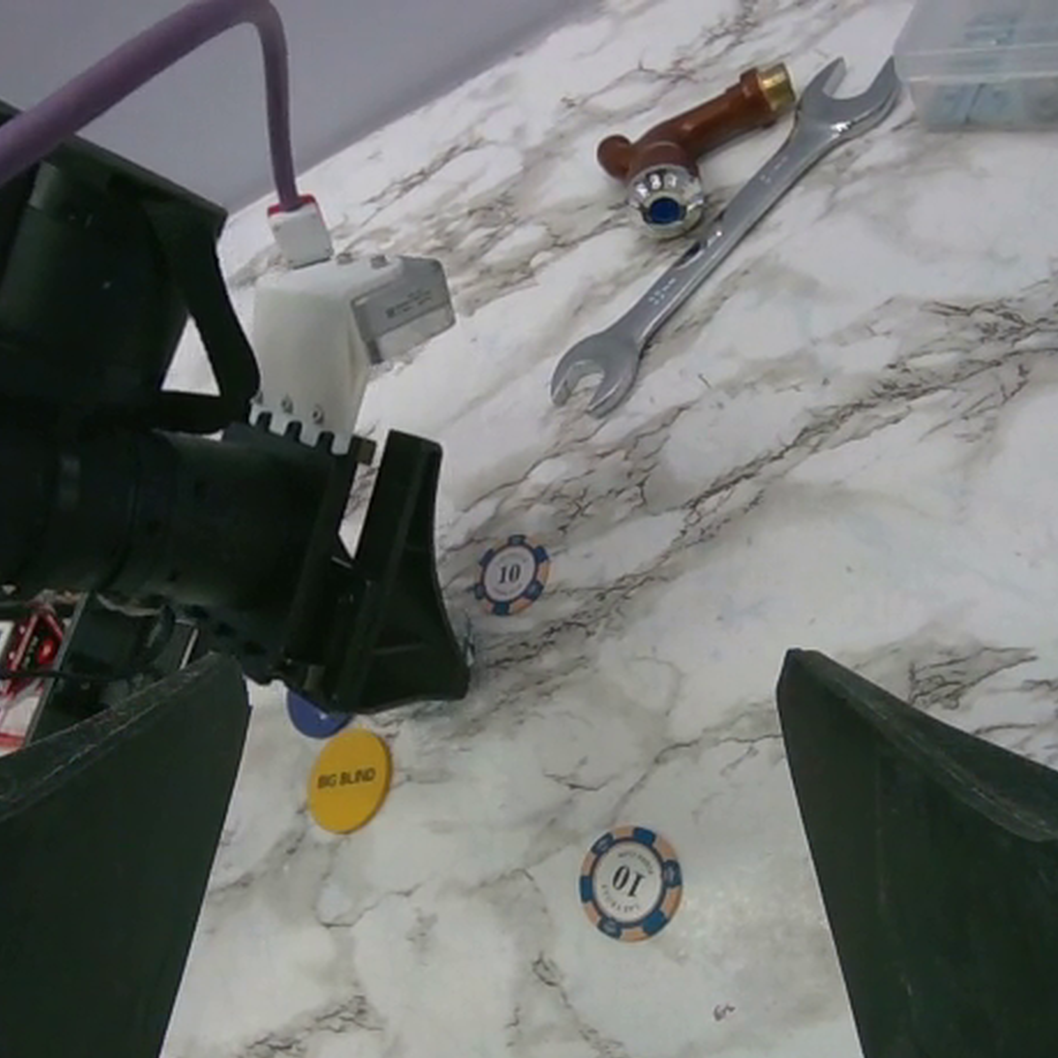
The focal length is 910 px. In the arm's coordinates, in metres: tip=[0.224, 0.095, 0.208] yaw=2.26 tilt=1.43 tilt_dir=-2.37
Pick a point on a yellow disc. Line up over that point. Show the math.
Yellow disc: pixel (349, 777)
Spot straight below the gripper: (842, 882)
Gap right in the image ≈ -0.215 m
Gap up in the image ≈ 0.069 m
Image right, in the arm's axes = (cos(yaw), sin(yaw)) = (cos(2.26), sin(2.26)) = (-0.636, 0.772)
Image up, in the arm's axes = (-sin(yaw), cos(yaw)) = (-0.772, -0.636)
Move = gap right * image right + gap up * image up = -0.215 * (-0.636, 0.772) + 0.069 * (-0.772, -0.636) = (0.083, -0.210) m
New position = tip + move = (0.224, 0.095) + (0.083, -0.210) = (0.307, -0.115) m
Distance to move = sqrt(0.083^2 + (-0.210)^2) = 0.226 m
Lined up before moving (within 0.02 m)? 0.226 >= 0.02, so no
